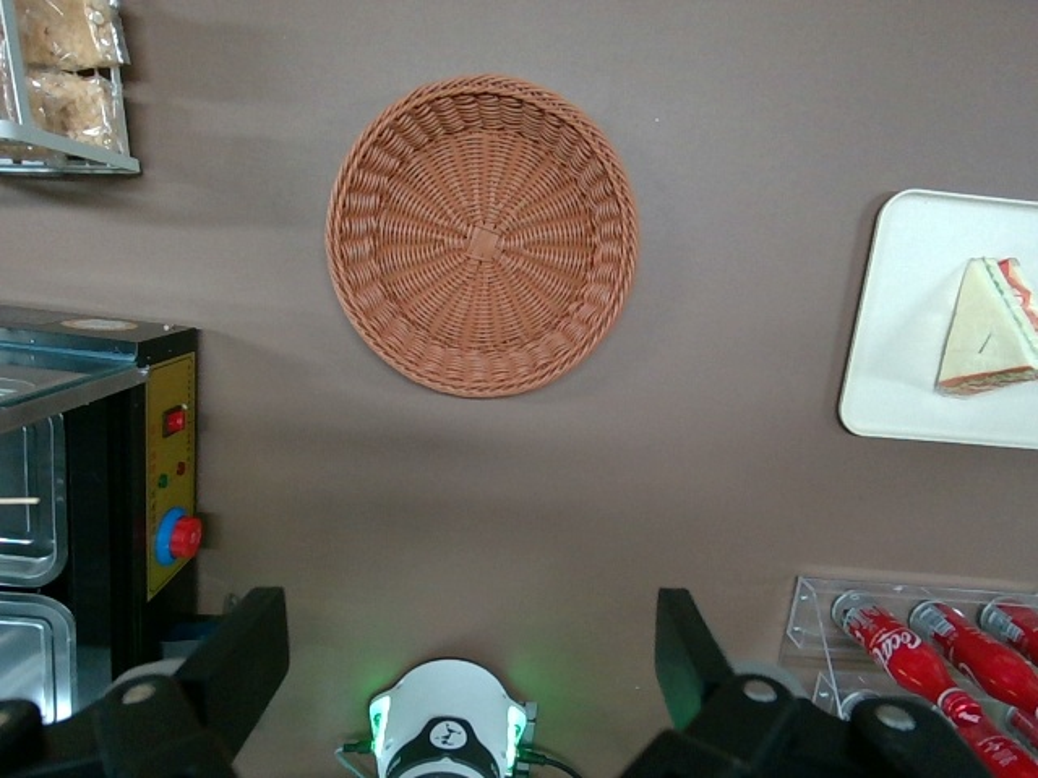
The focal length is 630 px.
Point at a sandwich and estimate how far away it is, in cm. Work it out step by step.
Location: (990, 329)
Opposite edges: (986, 258), (986, 391)
Span in the image = 391 - 258 = 133 px
True span: about 14.1 cm
Distance = focal length * true span / span in the image = 630 * 14.1 / 133 = 66.8 cm
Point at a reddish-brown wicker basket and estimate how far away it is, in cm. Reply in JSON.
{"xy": [482, 237], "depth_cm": 63.0}
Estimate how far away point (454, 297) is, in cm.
64.1
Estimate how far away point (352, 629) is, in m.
0.74
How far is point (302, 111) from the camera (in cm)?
60.8
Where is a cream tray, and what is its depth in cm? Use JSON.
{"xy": [917, 310], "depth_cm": 67.9}
